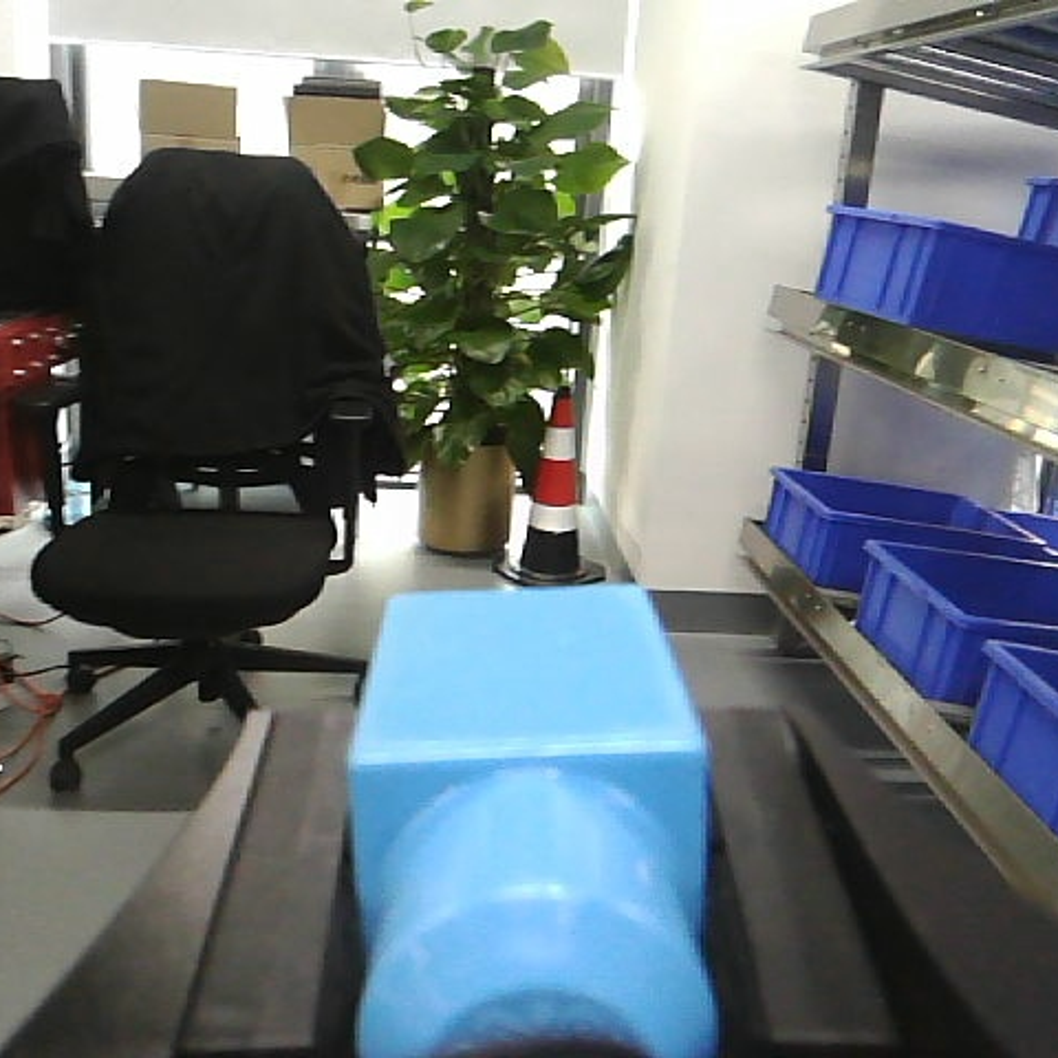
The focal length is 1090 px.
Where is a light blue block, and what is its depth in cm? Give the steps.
Position in the image: (516, 697)
Endpoints: (353, 831), (705, 820)
Size in the image = √((705 - 353)² + (831 - 820)²) = 352 px
Real size ≈ 2.8 cm
Distance = focal length × real size / size in the image = 1090 × 2.8 / 352 = 8.7 cm
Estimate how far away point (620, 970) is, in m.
0.071
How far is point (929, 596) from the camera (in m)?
1.799
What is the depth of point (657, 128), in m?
2.721
